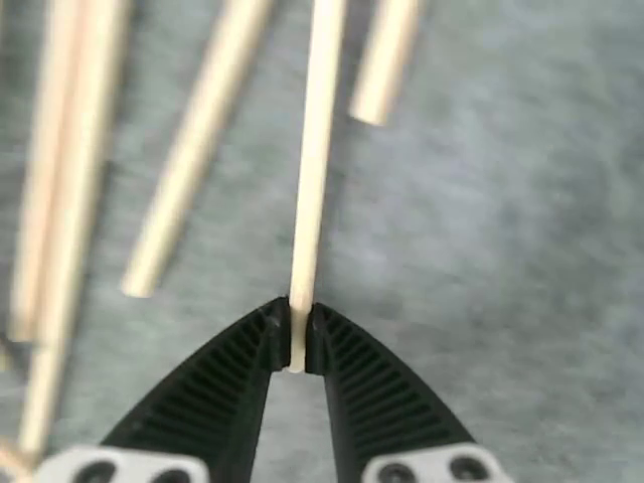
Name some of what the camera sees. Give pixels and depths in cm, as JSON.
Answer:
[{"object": "grey table", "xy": [523, 201], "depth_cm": 11.6}]

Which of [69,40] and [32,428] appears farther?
[32,428]

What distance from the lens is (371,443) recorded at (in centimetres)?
8.3

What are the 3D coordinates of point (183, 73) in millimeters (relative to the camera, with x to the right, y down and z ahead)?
(-33, -37, 101)

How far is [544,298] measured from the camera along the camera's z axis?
0.128 metres

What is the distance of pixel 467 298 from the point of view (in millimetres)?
128

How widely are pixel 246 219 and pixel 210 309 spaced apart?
0.097ft

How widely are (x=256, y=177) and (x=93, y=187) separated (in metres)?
0.040

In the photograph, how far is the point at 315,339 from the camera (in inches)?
4.46

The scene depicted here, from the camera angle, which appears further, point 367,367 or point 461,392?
point 461,392

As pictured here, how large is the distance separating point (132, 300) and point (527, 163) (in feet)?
0.362

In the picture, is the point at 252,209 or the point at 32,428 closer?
the point at 252,209

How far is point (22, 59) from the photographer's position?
0.321 feet

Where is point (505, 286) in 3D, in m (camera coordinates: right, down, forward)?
(0.048, 0.012, 0.126)

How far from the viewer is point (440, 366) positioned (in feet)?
0.452

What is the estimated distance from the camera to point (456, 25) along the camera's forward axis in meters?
0.099

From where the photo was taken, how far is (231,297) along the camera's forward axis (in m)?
0.125

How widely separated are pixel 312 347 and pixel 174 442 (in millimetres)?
43
